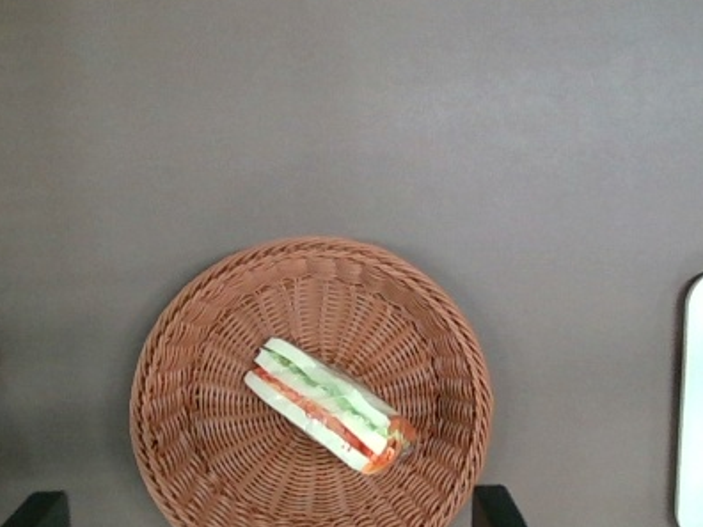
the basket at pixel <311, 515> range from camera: 61 centimetres
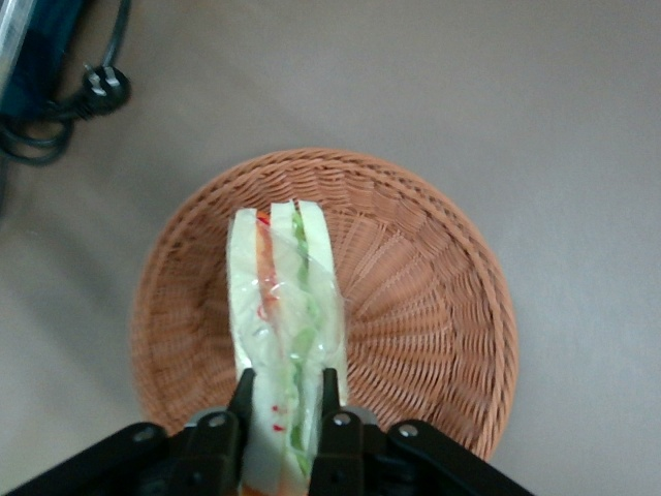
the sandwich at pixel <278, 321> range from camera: 14 centimetres
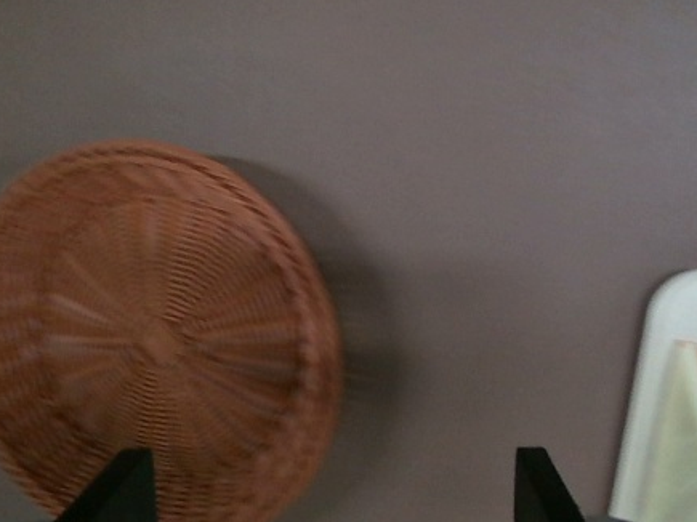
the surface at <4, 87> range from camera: 50 centimetres
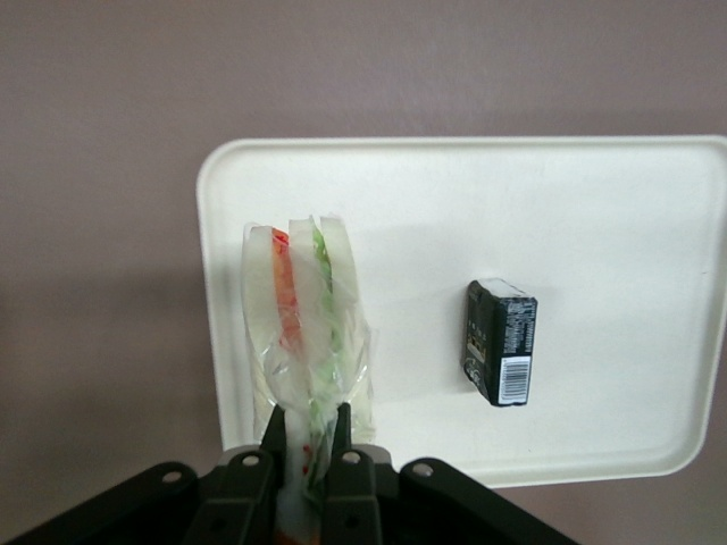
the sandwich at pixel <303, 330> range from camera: 16 centimetres
